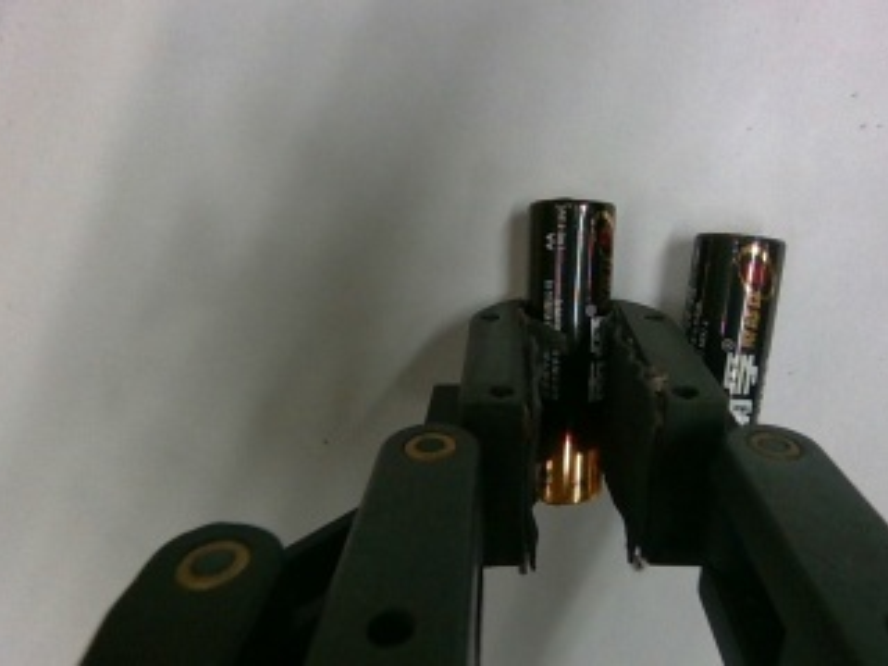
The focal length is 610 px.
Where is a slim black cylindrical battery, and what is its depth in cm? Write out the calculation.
Pixel: (736, 265)
Edges: (683, 320), (771, 333)
Size in pixels = √((771 - 683)² + (333 - 320)²) = 89 px
Actual size ≈ 1.4 cm
Depth = focal length × actual size / size in pixels = 610 × 1.4 / 89 = 9.6 cm
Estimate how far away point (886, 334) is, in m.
0.104
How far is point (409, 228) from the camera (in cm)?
10.6
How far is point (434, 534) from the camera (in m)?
0.056
